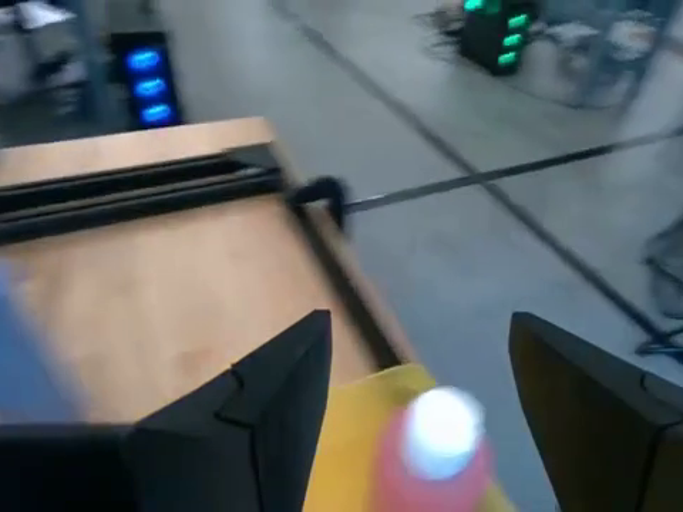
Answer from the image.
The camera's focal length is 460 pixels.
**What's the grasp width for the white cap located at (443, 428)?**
3.0 cm.

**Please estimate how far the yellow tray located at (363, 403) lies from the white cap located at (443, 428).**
13.8 cm.

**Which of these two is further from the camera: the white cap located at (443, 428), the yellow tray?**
The yellow tray.

